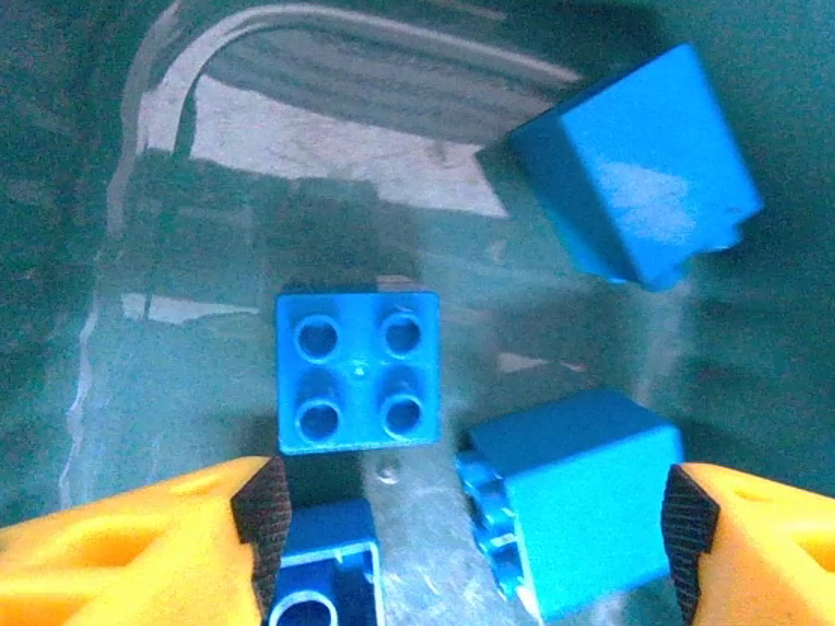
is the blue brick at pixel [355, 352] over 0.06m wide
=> No
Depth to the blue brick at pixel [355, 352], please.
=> 4.6in
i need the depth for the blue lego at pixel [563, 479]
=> 4.7in
